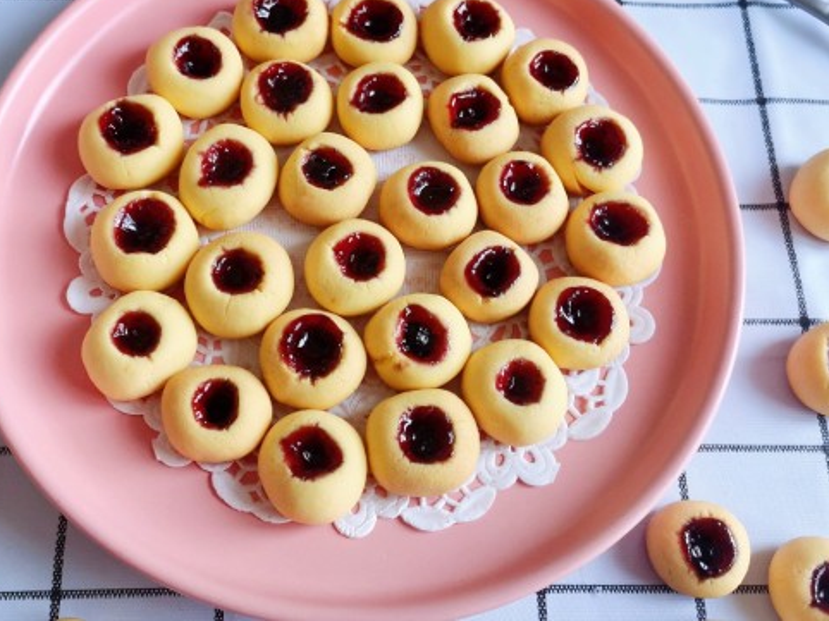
1. Determine the physical width of the white lace doily at (420, 277). Answer in cm. Format: JSON
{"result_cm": 16}
2. distance camera the white lace doily at (420, 277)
Answer in cm. Format: JSON
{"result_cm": 49}
